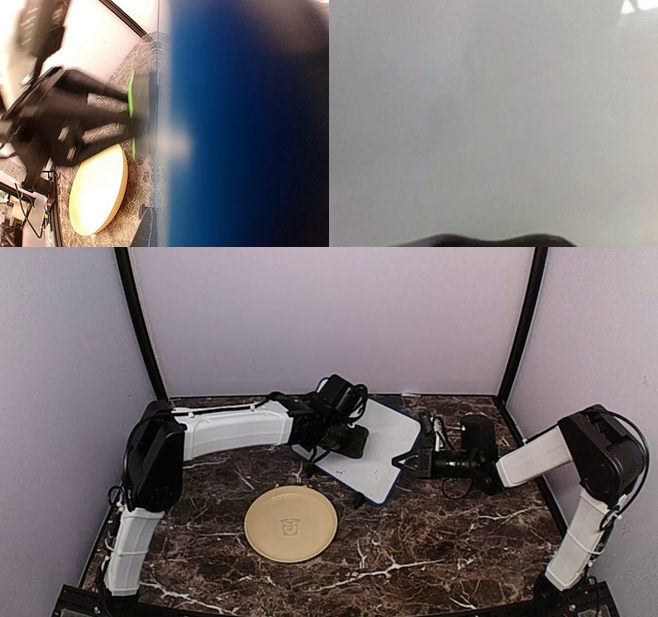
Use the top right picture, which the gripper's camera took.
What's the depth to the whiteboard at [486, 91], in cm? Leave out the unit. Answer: 7.3
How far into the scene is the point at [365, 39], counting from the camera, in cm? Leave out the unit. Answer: 7.1
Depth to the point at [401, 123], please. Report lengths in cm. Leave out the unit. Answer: 7.7
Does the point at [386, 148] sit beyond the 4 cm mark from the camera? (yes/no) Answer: yes
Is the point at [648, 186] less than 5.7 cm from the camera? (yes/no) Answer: no
